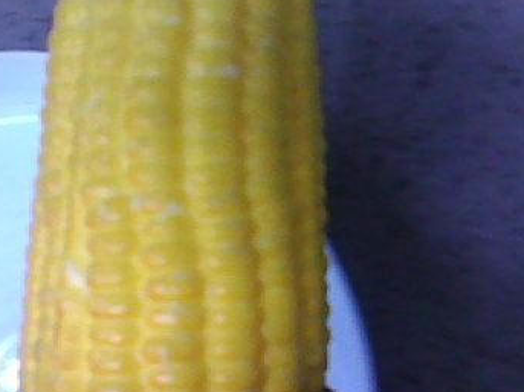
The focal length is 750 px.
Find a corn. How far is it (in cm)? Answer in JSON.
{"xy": [173, 331], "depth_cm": 9.4}
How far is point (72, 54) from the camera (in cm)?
10.7
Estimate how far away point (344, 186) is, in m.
0.207
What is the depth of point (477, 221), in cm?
20.0
